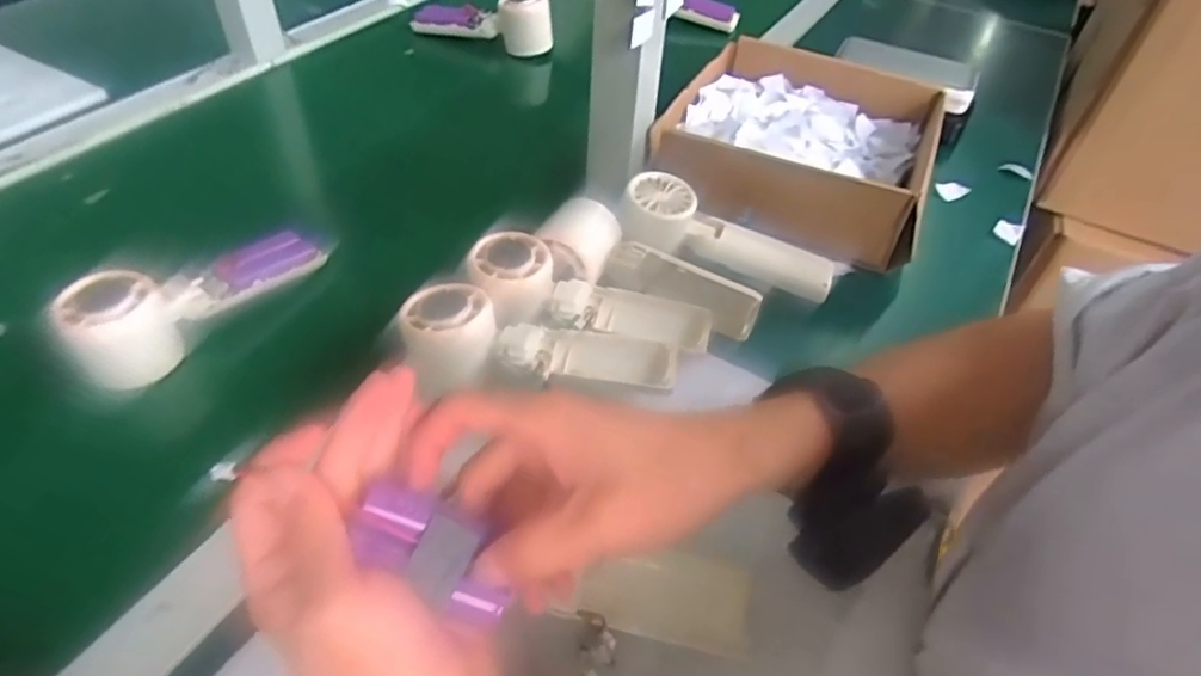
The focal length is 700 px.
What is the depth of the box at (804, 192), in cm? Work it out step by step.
Edge pixels: (651, 125), (924, 207)
Physical span ~ 25.3 cm
Span in pixels = sqrt((924 - 651)**2 + (207 - 125)**2) = 285 px
Distance = focal length * physical span / span in pixels = 700 * 25.3 / 285 = 62.1 cm
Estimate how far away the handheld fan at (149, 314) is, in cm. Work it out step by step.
Edge pixels: (91, 383), (305, 234)
Physical span ~ 17.2 cm
Span in pixels = sqrt((305 - 91)**2 + (383 - 234)**2) = 261 px
Distance = focal length * physical span / span in pixels = 700 * 17.2 / 261 = 46.1 cm
